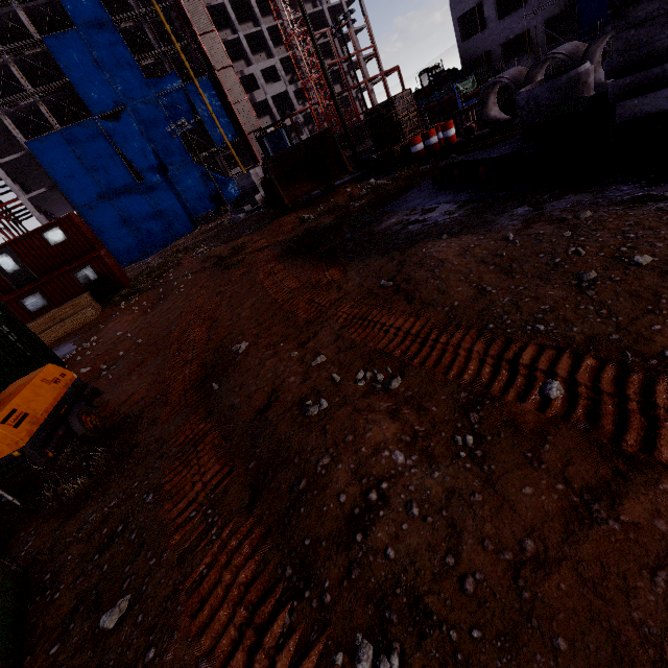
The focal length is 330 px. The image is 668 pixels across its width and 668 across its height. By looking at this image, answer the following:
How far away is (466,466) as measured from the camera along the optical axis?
7.79ft

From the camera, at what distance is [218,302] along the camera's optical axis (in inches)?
362

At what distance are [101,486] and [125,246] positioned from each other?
49611mm

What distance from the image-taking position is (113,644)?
2.42m

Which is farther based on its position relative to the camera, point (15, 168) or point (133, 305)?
point (15, 168)

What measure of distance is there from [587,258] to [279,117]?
200 ft

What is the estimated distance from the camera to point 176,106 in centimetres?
4484

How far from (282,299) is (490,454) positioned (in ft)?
18.3

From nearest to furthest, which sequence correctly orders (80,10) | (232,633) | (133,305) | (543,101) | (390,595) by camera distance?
(390,595) → (232,633) → (543,101) → (133,305) → (80,10)

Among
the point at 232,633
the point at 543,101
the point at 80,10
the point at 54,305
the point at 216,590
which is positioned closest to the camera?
the point at 232,633

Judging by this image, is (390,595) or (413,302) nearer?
(390,595)

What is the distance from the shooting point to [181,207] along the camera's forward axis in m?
47.2

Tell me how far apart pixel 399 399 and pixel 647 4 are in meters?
6.94

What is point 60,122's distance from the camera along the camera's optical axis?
43.1m

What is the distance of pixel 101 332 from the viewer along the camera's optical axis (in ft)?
39.7

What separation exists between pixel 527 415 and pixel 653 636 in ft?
4.05

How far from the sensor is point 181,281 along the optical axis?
14.6 meters

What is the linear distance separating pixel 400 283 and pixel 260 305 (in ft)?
11.8

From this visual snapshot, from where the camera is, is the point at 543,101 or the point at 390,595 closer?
the point at 390,595

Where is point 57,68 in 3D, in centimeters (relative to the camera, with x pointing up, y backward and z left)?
(3107, -3906, 3229)

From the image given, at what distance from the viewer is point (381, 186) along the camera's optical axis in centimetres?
1306

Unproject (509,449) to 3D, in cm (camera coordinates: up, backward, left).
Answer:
(-82, -238, -125)

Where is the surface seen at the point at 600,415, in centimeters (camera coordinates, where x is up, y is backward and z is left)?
(-56, -226, -181)
